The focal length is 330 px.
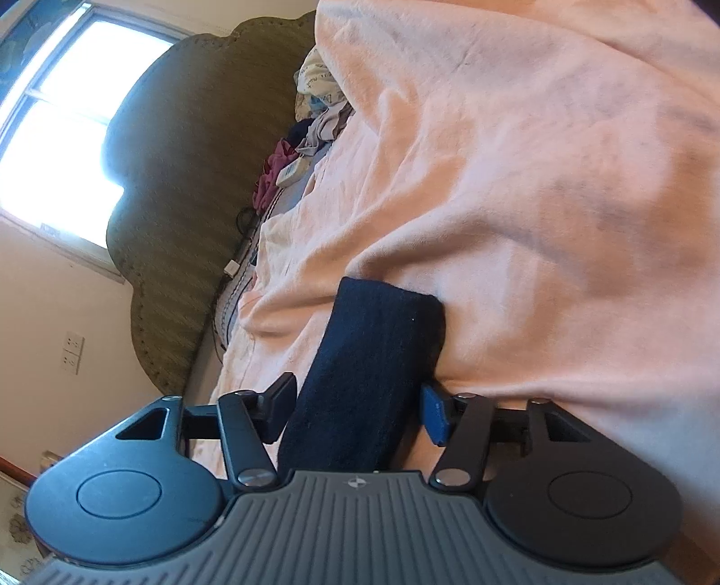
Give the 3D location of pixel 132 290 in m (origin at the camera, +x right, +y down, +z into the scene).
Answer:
(-0.879, -0.042, 1.107)

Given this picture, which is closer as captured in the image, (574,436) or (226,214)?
(574,436)

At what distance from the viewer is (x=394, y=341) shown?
0.13 meters

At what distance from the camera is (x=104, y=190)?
1.02 metres

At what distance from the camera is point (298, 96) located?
48.38 inches

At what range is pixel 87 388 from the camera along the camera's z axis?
1014 millimetres

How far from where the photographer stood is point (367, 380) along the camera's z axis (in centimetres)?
13.5

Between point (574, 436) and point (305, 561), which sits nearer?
point (305, 561)

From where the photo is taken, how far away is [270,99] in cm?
122.3

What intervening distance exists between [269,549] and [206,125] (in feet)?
4.74

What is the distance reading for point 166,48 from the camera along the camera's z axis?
103.3 cm

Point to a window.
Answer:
[59, 126]

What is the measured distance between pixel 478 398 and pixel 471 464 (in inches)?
1.36

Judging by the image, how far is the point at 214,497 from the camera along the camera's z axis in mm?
48

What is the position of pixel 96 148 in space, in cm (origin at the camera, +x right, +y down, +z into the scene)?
(-108.6, -64.2, 97.8)

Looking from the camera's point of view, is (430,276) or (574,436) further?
(430,276)

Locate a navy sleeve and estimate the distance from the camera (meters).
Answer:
(374, 360), 0.136 meters

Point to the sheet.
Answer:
[540,180]

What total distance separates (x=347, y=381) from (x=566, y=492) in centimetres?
10.6
